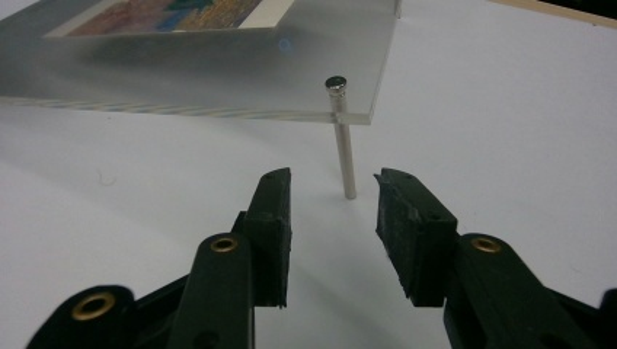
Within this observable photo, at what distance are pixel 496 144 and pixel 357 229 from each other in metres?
0.107

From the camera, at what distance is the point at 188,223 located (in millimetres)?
156

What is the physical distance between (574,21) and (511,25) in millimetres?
60

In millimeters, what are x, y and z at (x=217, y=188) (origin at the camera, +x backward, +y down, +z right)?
(-170, 8, -48)

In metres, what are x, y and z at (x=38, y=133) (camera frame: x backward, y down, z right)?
(-0.197, -0.026, -0.169)

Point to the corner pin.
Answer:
(342,146)

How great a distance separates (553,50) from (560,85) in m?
0.050

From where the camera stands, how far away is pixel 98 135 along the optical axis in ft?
0.640

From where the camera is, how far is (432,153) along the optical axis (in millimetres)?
185

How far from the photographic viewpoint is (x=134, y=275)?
0.457 feet

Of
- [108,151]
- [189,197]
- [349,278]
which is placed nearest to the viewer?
[349,278]

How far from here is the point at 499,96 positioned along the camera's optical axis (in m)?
0.219

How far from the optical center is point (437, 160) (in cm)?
18.2

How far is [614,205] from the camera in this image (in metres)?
0.162

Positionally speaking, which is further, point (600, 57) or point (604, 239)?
point (600, 57)

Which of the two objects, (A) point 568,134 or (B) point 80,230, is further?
(A) point 568,134

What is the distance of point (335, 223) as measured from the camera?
15.6 centimetres

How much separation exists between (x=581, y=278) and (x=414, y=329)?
0.264 ft
